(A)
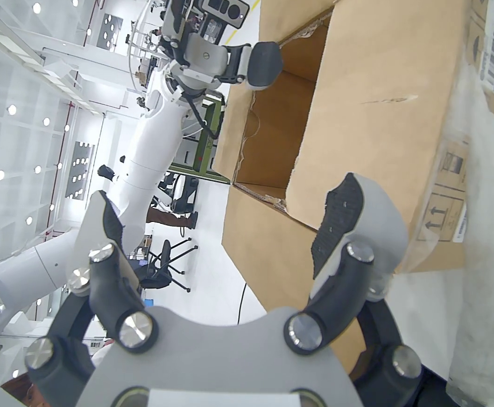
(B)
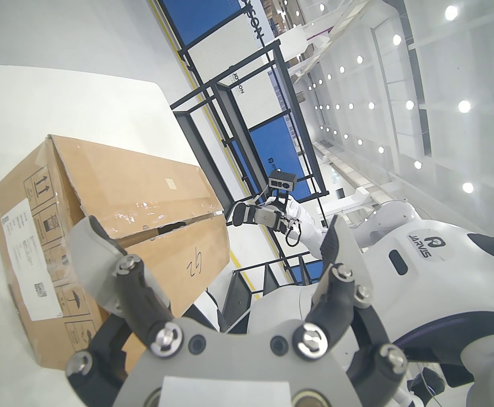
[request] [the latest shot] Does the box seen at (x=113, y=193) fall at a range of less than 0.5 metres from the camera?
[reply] Yes.
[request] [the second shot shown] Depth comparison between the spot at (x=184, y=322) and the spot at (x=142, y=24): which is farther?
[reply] The spot at (x=142, y=24).
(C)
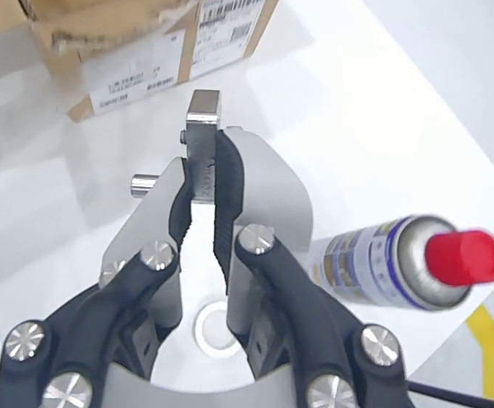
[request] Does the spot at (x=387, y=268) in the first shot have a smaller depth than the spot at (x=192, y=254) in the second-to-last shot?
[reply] Yes.
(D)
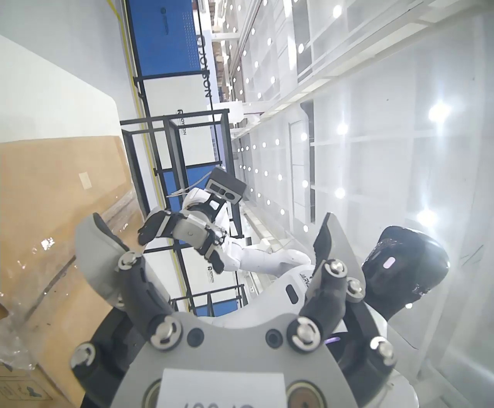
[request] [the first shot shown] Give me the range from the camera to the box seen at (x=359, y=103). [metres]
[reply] 0.181 metres.
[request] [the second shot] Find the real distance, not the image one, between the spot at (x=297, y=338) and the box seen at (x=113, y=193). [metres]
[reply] 0.221 metres.
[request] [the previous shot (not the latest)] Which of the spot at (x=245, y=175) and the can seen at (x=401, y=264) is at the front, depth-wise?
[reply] The spot at (x=245, y=175).
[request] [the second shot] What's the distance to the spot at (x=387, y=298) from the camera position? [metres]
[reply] 0.387 metres.
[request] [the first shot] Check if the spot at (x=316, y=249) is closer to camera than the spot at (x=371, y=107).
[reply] Yes.
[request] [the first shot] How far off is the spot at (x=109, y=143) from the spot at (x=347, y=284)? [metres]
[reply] 6.486 metres.
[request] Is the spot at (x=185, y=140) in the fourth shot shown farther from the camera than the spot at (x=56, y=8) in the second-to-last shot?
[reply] Yes.
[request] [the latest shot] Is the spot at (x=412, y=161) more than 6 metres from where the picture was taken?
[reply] No.
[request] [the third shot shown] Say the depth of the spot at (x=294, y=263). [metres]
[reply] 0.087 metres.
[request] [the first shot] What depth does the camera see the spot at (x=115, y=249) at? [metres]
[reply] 0.082 metres.
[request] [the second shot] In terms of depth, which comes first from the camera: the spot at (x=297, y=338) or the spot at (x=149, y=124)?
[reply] The spot at (x=297, y=338).
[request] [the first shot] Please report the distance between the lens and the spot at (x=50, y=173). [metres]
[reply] 4.955 metres.
